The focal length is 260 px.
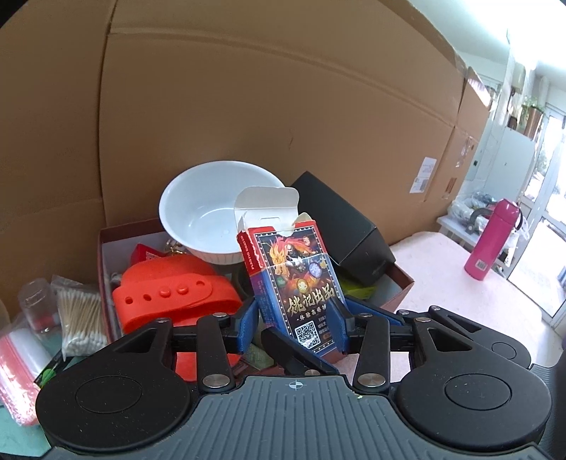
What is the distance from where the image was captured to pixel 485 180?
1.070 m

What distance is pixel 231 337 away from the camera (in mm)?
96

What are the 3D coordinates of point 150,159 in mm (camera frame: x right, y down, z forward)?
(-135, -76, 216)

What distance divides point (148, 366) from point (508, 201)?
0.654 meters

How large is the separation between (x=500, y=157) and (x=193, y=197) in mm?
1420

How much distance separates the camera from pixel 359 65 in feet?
0.922

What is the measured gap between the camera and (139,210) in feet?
0.777

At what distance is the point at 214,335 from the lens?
0.086 meters

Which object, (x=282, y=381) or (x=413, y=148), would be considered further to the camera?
(x=413, y=148)

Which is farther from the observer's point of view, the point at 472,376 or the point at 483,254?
the point at 483,254

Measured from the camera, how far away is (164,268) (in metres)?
0.185

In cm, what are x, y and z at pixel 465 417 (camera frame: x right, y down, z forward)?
(3.9, 4.0, 4.0)

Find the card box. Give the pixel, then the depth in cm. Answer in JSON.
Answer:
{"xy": [297, 280], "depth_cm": 15.1}

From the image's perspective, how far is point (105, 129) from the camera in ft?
0.567

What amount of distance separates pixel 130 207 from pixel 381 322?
24.7 centimetres

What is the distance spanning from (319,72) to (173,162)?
0.619ft

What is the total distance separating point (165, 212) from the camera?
0.204 m

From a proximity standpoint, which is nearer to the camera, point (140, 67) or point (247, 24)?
point (140, 67)
